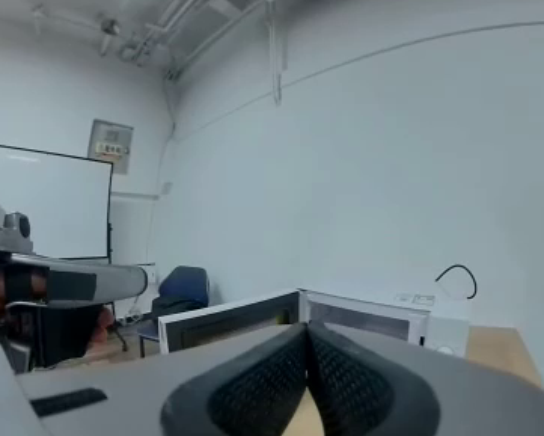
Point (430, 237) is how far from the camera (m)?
0.77

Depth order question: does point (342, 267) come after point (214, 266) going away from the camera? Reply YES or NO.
NO.

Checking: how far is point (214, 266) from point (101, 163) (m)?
1.28

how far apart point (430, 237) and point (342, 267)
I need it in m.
0.42

